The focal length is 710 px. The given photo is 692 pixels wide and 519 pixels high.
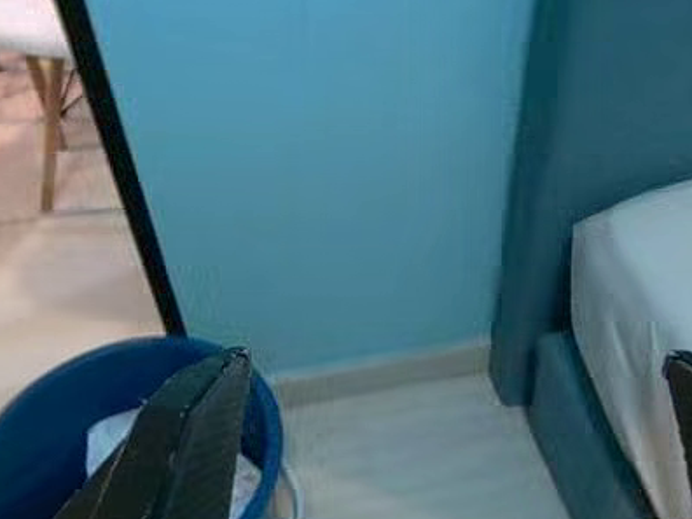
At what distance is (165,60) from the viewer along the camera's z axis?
67.4 cm

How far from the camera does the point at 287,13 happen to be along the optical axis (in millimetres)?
655

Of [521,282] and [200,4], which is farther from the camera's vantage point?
[521,282]

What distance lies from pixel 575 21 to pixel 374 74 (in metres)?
0.201

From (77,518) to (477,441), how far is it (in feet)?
3.117

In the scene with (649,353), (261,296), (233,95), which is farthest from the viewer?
(261,296)

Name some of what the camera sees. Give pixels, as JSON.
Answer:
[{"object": "bin", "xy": [27, 460]}]

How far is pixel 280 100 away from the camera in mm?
717

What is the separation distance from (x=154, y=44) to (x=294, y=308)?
381 millimetres

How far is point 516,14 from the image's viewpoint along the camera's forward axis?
2.236 ft

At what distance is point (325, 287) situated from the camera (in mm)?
901

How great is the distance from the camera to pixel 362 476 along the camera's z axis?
942 mm

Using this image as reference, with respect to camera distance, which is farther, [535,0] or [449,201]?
[449,201]

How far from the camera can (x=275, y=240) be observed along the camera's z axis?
33.11 inches

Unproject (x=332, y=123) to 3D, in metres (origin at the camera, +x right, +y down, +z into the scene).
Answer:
(-0.012, -0.141, 0.742)

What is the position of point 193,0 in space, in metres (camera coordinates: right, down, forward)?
(-0.133, -0.227, 0.638)

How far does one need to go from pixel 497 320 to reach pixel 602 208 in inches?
10.13

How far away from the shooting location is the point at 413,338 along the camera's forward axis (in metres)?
0.997
